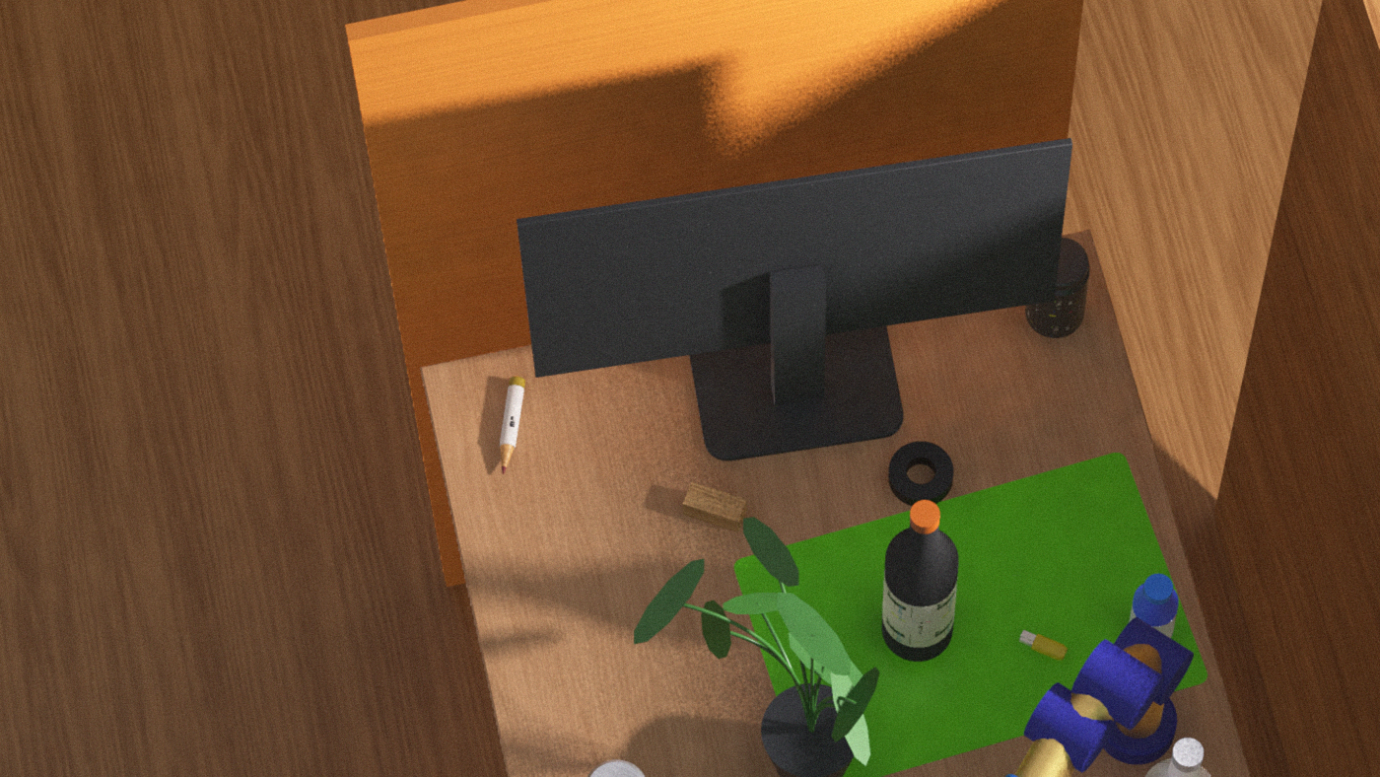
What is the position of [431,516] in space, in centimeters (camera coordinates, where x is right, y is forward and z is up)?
(-34.0, 578.0, -16.8)

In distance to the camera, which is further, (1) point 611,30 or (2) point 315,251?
(2) point 315,251

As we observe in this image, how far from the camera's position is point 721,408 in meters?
4.82

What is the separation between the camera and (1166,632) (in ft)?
15.24

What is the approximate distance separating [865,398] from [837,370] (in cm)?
4.7

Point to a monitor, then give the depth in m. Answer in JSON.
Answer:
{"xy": [794, 285], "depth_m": 4.576}

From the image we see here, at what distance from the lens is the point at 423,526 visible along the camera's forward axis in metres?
5.77

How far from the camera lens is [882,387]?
4.82m

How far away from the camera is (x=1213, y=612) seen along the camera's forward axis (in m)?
5.70

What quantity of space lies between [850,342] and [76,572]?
1367 mm

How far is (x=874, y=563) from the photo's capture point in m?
4.74

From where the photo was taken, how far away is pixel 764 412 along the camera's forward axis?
4812 mm

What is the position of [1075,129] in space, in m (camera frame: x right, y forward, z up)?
(0.527, 6.011, 0.353)

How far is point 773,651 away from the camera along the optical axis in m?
4.38

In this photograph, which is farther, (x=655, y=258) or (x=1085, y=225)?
(x=1085, y=225)

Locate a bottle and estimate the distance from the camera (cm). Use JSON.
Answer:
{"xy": [920, 587], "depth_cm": 451.8}

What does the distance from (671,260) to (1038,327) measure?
51.2 cm

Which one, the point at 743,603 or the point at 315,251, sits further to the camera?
the point at 315,251

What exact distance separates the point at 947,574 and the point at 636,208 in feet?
1.64
